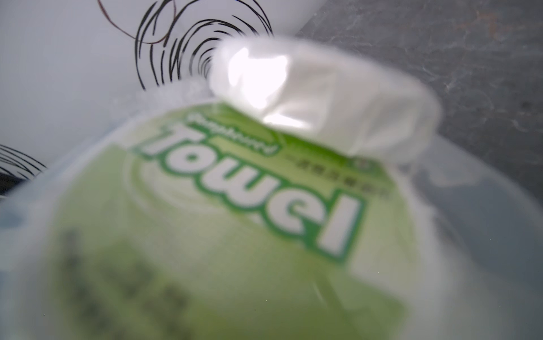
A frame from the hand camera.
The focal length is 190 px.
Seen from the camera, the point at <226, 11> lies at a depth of 38.2 cm.
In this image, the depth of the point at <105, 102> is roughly 39.9 cm.
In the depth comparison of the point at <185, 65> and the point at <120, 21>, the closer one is the point at <120, 21>.
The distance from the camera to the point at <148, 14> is 34.3 cm.
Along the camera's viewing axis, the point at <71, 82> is 35.9 cm out.
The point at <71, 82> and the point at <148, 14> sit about 19.0 cm from each other.
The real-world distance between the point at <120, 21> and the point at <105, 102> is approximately 15.2 cm.
